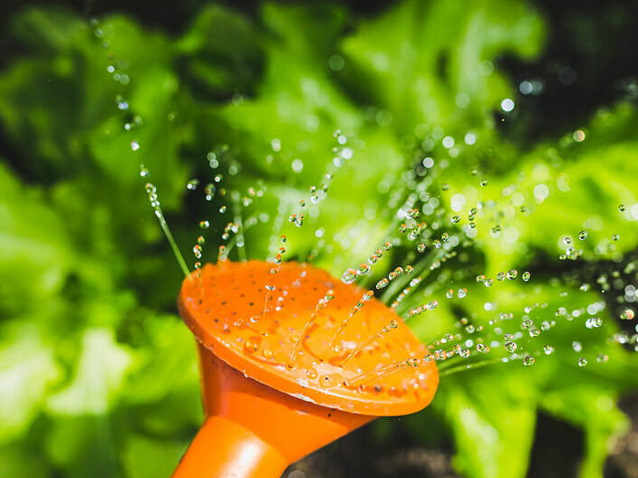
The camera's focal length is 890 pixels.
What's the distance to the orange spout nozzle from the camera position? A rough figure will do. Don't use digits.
Twenty-eight centimetres
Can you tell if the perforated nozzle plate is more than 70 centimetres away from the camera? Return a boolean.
False
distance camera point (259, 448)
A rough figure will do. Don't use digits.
Thirty-one centimetres
